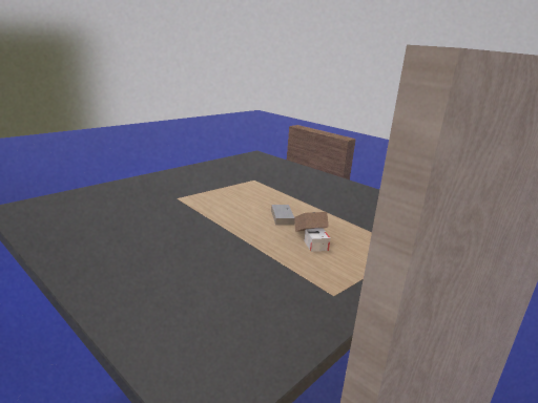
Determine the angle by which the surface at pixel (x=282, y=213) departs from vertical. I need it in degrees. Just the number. 89
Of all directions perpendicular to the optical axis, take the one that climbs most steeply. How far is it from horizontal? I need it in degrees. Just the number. 67
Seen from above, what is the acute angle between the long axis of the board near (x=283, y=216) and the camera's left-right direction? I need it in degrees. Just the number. 83
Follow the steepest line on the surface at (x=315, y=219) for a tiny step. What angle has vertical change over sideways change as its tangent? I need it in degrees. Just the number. 58
